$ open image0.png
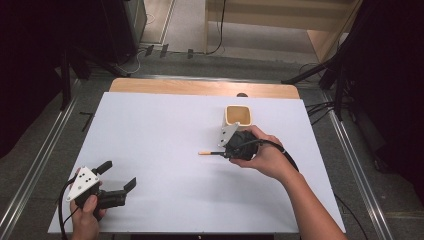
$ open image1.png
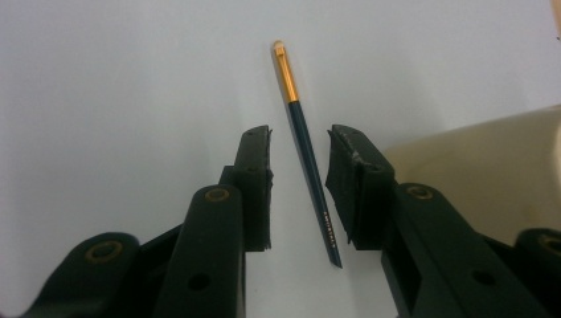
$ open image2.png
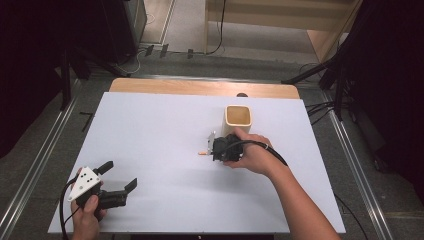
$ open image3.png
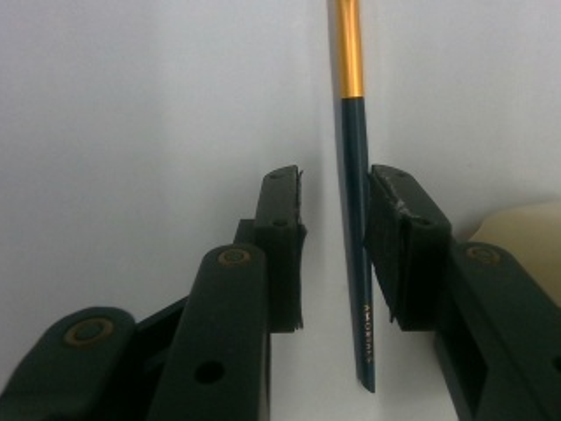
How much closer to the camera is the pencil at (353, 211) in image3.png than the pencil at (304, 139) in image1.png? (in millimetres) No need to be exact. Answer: 52 mm
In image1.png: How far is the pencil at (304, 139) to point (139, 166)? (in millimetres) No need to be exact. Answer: 99 mm
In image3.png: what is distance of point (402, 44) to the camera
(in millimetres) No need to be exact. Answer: 129 mm
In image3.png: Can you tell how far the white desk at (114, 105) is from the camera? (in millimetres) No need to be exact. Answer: 113 mm
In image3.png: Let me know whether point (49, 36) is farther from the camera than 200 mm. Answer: No
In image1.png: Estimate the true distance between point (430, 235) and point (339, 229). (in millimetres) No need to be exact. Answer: 133 mm
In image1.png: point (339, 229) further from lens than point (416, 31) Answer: No
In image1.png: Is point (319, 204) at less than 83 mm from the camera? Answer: No
